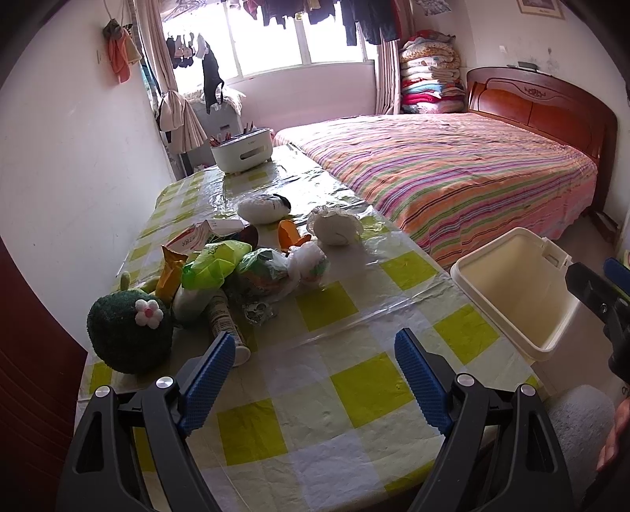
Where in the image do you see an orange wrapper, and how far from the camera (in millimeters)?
(171, 271), 250 millimeters

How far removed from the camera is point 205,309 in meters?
0.252

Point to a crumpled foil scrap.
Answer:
(258, 311)

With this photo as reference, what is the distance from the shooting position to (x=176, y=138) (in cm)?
142.6

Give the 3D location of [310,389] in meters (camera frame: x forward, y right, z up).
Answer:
(0.192, -0.004, -0.106)

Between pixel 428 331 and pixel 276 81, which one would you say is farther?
pixel 276 81

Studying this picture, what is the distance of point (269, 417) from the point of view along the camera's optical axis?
0.574 feet

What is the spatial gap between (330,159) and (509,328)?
0.701 meters

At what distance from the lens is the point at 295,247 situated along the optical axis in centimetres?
28.5

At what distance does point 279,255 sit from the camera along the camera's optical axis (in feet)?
0.880

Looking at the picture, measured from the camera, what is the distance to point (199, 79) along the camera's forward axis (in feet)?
4.882

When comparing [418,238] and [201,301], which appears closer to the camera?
[201,301]

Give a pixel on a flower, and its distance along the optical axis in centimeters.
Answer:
(149, 314), 19.8 centimeters

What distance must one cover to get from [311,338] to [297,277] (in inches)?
2.87

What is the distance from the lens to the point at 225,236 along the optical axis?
0.988 feet

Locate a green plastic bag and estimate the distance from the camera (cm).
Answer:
(217, 262), 22.6 cm

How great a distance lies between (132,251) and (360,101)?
9.850ft

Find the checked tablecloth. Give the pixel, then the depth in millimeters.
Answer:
(354,389), 185 millimeters

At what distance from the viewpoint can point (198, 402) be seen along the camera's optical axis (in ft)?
0.236

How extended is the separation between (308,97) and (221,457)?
3011 mm

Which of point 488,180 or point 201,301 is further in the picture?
point 488,180

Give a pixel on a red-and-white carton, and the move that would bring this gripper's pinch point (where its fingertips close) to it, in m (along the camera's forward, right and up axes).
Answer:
(197,234), offset (0.166, -0.158, 0.079)

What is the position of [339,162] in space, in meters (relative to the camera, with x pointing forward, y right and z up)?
(0.687, 0.074, 0.320)
